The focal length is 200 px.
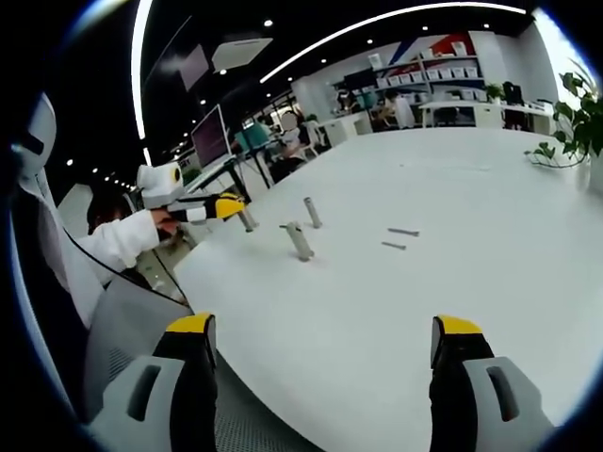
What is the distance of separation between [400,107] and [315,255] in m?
4.193

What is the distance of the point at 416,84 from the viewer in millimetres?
3444

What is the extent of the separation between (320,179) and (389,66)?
5.376 meters

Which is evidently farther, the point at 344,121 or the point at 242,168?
the point at 344,121

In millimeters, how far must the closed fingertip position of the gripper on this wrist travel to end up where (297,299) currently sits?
137

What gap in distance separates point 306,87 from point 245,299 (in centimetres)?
624.0

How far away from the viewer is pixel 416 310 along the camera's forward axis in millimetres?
181

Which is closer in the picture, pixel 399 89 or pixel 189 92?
pixel 189 92

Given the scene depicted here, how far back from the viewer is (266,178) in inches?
78.63

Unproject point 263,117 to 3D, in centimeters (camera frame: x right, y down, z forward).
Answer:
(-140.0, -316.8, 480.1)

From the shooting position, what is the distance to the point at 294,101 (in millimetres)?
4961

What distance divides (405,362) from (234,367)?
194 millimetres

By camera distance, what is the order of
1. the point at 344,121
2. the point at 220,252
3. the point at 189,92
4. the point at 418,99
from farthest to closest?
1. the point at 418,99
2. the point at 344,121
3. the point at 189,92
4. the point at 220,252

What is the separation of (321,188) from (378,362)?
47.5 cm

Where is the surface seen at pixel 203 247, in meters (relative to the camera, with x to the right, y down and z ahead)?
(-0.329, 0.047, 0.537)

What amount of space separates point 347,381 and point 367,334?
0.054 m

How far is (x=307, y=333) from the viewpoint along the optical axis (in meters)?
0.208

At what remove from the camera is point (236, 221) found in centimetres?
60.5

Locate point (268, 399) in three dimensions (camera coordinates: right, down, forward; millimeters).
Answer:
(-47, 171, 147)

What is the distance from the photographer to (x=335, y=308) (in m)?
0.225

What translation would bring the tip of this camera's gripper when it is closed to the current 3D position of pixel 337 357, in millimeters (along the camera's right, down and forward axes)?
(20, 64, 46)

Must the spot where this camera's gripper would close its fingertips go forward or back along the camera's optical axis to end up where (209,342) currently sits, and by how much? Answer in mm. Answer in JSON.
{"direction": "back", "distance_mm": 48}

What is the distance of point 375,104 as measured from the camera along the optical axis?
3.450m

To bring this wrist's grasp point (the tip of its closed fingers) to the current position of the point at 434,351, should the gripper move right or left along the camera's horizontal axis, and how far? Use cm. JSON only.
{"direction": "right", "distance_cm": 5.6}

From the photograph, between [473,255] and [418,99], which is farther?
[418,99]

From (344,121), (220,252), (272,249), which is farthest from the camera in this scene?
(344,121)

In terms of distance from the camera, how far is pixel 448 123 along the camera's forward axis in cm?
291.7
